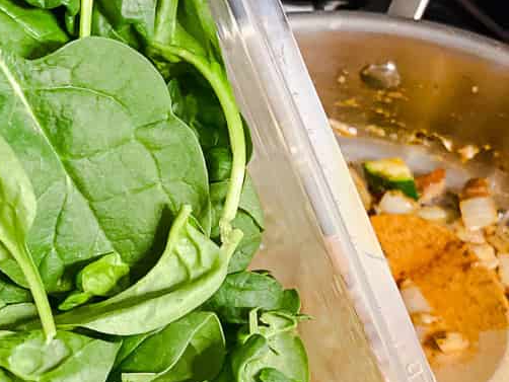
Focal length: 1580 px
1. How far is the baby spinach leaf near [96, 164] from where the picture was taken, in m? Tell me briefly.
Maybe 0.349 m.
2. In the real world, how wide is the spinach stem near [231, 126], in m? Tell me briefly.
Somewhere near 0.003 m.
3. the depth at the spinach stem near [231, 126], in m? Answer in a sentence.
The camera is 0.361 m from the spinach stem near [231, 126].
